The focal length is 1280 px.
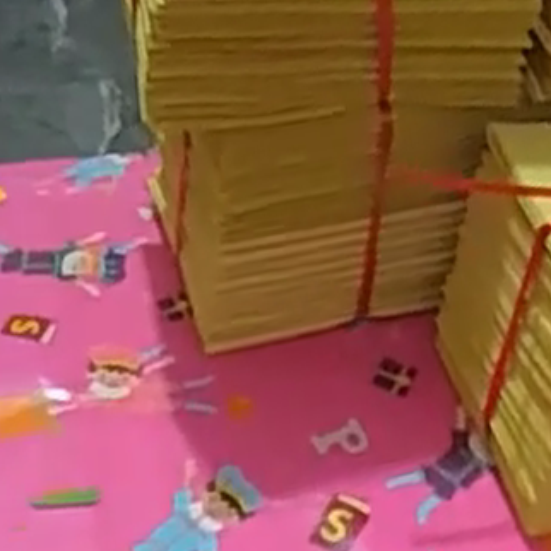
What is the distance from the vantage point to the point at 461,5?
51.6 cm

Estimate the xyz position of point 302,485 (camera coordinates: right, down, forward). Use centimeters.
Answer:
(1.2, 8.9, 56.6)

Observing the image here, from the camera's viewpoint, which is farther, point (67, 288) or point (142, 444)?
point (67, 288)

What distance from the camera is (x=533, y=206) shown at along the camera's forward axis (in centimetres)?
50.1

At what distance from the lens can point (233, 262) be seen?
0.587 m

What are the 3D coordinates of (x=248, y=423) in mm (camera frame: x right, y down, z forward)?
(-11, 66, 589)

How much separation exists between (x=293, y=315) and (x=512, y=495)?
13.6 cm

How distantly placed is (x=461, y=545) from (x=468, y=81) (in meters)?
0.195

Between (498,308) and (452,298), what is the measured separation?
4.1 cm

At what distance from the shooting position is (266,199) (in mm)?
568

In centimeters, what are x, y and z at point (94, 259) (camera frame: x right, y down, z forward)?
(-8.9, -0.9, 65.6)

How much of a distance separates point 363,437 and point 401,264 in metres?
0.083

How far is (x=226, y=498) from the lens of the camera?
559 millimetres

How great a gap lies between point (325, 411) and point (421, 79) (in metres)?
0.158

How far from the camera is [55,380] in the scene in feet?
1.978

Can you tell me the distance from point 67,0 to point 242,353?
1729 mm

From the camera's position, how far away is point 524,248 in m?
0.525

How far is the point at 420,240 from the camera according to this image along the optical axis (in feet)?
1.982

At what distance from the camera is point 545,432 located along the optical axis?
0.520m

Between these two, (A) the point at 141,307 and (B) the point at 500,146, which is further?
(A) the point at 141,307
